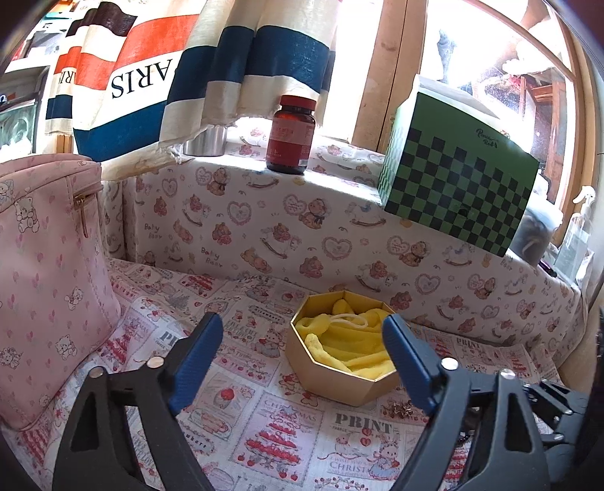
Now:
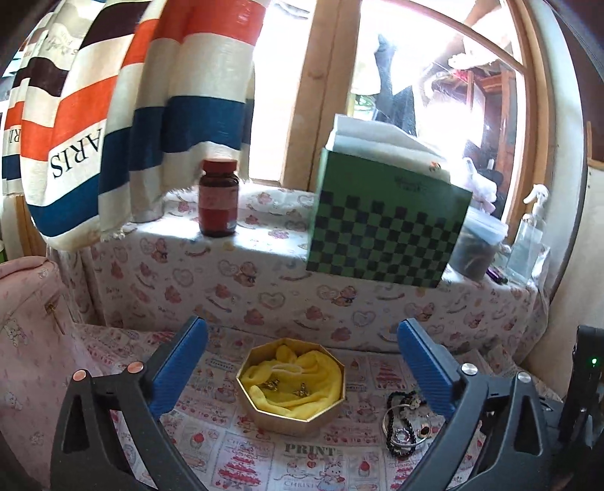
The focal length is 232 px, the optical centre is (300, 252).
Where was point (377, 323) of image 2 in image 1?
[439, 292]
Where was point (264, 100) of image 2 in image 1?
[338, 63]
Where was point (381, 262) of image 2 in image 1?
[459, 214]
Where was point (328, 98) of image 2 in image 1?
[400, 68]
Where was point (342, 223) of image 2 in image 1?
[427, 163]
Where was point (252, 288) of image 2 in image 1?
[318, 231]
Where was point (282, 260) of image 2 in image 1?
[356, 201]
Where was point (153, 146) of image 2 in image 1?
[240, 61]
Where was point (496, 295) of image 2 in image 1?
[548, 286]
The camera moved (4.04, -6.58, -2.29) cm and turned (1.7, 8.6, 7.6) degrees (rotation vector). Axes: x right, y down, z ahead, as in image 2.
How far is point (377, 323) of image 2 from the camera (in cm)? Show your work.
Same point in image 1: (439, 292)
Lens distortion: too large to triangulate
Depth by eye ~ 32.3 cm
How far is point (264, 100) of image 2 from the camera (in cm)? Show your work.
Same point in image 1: (338, 63)
Lens distortion: too large to triangulate
Depth by eye ~ 36.0 cm
